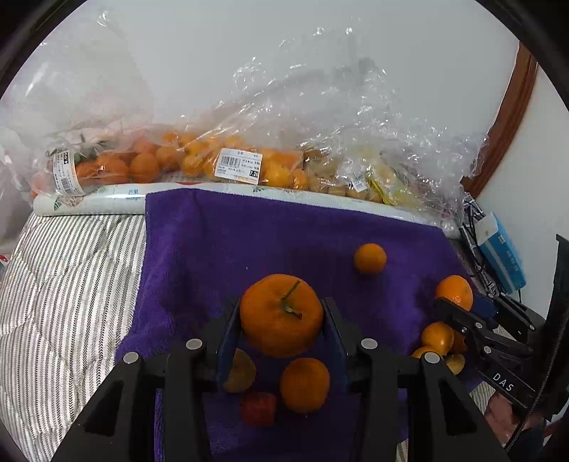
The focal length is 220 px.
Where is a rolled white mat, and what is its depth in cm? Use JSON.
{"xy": [106, 202], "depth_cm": 17.0}
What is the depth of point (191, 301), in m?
0.133
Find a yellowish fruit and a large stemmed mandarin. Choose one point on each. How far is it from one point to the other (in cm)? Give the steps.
Yellowish fruit: pixel (242, 372), depth ≈ 10.8 cm
Large stemmed mandarin: pixel (280, 320), depth ≈ 9.4 cm
Offset across the image ≈ 4.5 cm
Depth offset = 10.8 - 9.4 = 1.4 cm
Total distance = √(offset across the image² + depth offset²) = √(4.5² + 1.4²) = 4.7 cm
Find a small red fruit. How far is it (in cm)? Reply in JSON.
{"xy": [259, 408], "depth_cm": 9.6}
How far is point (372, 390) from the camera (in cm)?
5.1
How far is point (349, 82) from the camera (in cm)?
24.0
